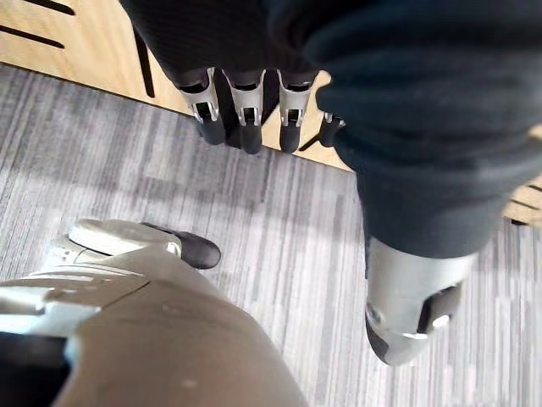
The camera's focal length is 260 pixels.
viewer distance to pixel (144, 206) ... 52.9 cm
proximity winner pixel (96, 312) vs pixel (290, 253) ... Pixel (96, 312)
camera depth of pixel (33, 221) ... 47.3 cm
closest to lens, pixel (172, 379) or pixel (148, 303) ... Pixel (172, 379)
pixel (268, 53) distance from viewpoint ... 7.6 cm
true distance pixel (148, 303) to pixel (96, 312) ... 2.4 cm
